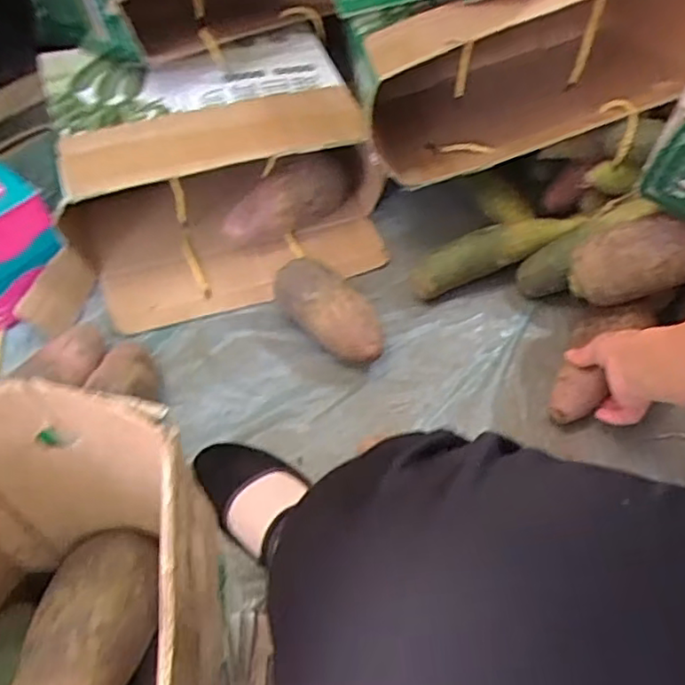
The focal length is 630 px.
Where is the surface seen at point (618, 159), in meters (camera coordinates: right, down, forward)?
(0.322, -0.214, 0.732)

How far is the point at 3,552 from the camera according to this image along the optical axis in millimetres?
390

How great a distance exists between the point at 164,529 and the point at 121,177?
52.5 cm

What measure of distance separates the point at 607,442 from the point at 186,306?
0.501 meters

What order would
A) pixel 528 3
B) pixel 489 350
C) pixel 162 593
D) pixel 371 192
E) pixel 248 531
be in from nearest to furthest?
pixel 162 593 < pixel 248 531 < pixel 528 3 < pixel 489 350 < pixel 371 192

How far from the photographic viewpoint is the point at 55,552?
1.351 ft

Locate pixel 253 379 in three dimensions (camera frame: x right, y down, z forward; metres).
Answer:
(-0.099, 0.041, 0.696)

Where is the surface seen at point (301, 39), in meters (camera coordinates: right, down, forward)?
(-0.055, -0.407, 0.842)

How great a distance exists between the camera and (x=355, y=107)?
0.785 meters

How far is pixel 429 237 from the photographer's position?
830 mm

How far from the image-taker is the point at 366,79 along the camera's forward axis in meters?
0.738

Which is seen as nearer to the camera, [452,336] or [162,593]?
[162,593]

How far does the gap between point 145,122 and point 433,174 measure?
0.337 metres

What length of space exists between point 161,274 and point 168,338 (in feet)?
0.286

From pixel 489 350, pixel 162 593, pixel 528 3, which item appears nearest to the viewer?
pixel 162 593

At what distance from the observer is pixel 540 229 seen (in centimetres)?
75.2

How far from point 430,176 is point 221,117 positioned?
251 mm

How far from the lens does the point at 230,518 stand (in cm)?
55.7

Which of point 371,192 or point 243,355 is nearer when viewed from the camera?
point 243,355

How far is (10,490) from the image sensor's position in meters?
0.335

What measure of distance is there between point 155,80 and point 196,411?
403mm

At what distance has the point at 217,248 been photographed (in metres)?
0.810

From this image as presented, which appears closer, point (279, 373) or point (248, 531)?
point (248, 531)
